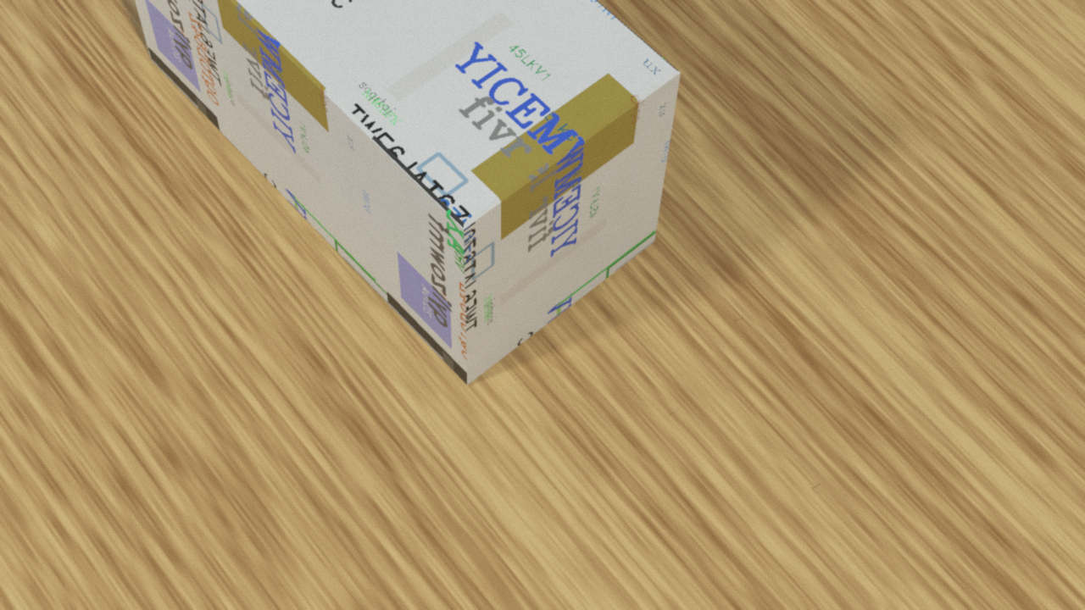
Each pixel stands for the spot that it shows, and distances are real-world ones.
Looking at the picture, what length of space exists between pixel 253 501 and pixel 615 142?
11.7 cm

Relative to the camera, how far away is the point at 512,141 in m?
0.362

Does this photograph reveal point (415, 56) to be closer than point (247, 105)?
Yes

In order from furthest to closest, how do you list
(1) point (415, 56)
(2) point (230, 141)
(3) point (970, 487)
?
(2) point (230, 141)
(3) point (970, 487)
(1) point (415, 56)

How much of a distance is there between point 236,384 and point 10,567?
66 mm

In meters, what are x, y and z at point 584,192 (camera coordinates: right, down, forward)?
(0.009, -0.025, 0.382)

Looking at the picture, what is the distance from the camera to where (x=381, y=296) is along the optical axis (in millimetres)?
422

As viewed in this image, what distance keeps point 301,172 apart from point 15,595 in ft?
0.384

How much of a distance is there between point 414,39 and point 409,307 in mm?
68

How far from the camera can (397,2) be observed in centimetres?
38.0

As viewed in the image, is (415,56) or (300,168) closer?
(415,56)

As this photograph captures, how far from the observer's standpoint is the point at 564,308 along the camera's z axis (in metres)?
0.421

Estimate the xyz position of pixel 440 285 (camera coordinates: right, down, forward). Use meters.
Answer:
(-0.023, -0.004, 0.384)

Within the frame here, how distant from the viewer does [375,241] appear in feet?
1.315

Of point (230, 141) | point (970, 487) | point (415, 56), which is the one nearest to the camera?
point (415, 56)

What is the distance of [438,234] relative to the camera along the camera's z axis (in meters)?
0.365

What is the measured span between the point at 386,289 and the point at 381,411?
3.0cm

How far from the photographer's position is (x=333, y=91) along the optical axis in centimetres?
36.8

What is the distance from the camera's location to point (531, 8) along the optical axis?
0.381m

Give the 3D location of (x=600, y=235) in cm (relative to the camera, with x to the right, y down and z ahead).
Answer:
(1.4, -1.6, 40.5)

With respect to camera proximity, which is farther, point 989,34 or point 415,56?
point 989,34

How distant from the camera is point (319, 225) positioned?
428mm

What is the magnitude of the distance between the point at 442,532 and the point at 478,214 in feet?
0.267
